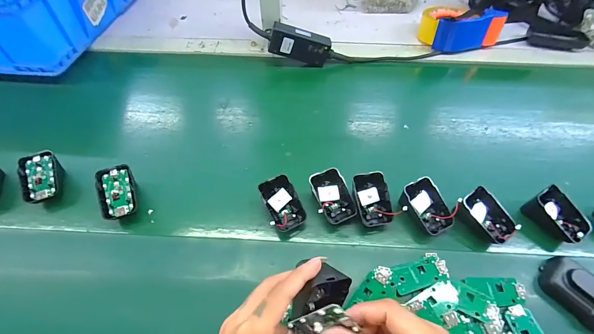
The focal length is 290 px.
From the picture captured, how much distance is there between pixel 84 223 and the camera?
0.403m

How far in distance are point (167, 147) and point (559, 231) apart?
1.840ft

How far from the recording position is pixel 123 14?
73.9 centimetres

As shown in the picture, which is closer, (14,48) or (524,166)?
(524,166)

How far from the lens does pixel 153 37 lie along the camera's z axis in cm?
65.9

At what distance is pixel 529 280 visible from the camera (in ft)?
1.135

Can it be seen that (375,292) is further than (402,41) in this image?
No

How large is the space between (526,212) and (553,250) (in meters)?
0.059

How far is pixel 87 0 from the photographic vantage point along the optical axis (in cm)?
63.0

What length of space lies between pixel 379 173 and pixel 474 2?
2.030 ft

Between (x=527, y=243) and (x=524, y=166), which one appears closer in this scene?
(x=527, y=243)

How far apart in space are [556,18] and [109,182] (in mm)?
1000

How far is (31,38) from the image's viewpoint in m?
0.515

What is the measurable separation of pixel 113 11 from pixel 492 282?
0.913 m

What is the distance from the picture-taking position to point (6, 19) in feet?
1.591

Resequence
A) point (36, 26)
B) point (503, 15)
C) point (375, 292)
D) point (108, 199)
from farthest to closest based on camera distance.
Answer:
point (503, 15)
point (36, 26)
point (108, 199)
point (375, 292)

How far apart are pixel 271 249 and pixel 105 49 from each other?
0.591 metres

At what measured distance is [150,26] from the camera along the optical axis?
691mm

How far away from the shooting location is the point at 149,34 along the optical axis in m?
0.665

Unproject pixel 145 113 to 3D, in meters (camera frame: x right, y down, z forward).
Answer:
(-0.268, -0.095, 0.518)

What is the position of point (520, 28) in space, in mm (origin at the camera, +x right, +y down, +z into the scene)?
(517, -322, 678)

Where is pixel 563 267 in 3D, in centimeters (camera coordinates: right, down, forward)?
(30.1, 11.4, 33.1)

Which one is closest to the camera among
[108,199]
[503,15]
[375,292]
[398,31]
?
[375,292]
